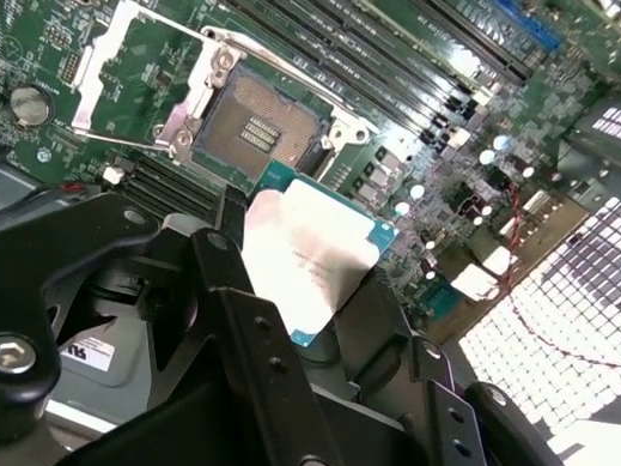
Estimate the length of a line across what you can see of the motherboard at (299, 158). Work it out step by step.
Actual size ≈ 31.5 cm
Edges: (1, 158), (555, 158)
Apparent size = 555 − 1 = 554 px
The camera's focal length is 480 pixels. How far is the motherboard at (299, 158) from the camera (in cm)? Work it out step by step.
Depth = focal length × actual size ÷ apparent size = 480 × 31.5 ÷ 554 = 27.3 cm
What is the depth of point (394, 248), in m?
0.30
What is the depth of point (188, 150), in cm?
26.3
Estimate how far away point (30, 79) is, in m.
0.25
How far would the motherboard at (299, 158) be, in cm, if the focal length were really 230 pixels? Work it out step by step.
Depth = focal length × actual size ÷ apparent size = 230 × 31.5 ÷ 554 = 13.1 cm
